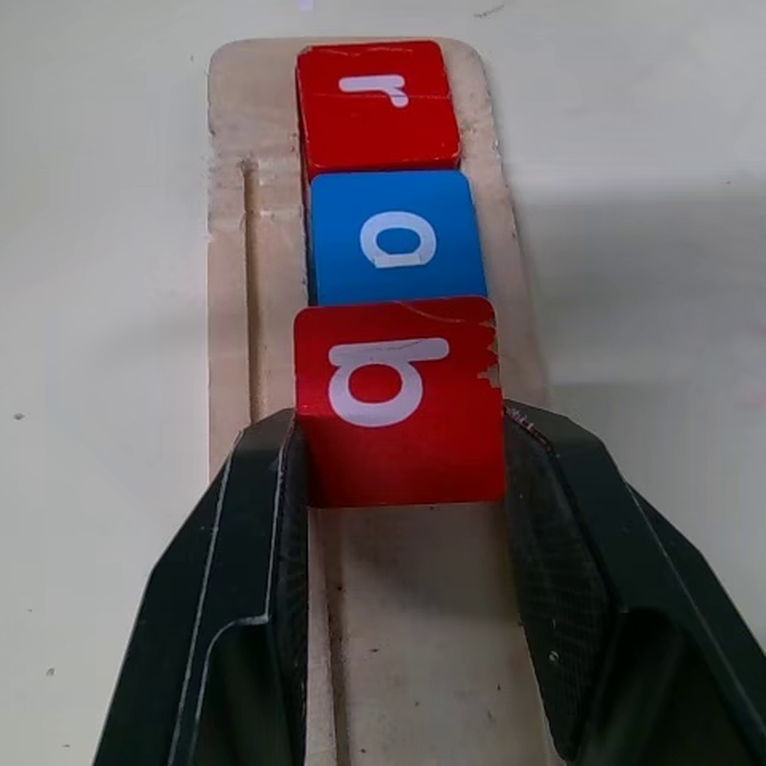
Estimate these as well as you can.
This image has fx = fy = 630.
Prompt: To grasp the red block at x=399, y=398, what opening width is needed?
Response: 0.031 m

